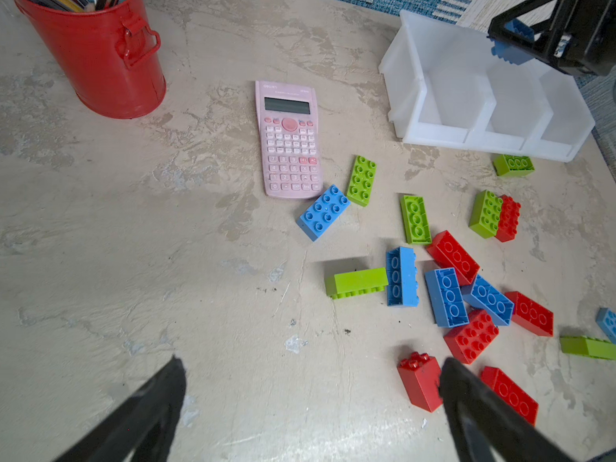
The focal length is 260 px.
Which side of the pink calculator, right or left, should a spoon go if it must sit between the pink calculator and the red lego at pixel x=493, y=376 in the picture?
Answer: right
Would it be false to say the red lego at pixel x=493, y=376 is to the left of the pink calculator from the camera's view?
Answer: yes
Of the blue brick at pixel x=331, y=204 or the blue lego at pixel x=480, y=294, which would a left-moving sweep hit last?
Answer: the blue brick
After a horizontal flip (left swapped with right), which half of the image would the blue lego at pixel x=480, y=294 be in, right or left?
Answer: left
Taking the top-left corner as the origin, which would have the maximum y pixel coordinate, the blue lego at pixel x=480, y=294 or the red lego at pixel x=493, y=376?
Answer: the red lego
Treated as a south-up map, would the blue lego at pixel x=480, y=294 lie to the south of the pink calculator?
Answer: no
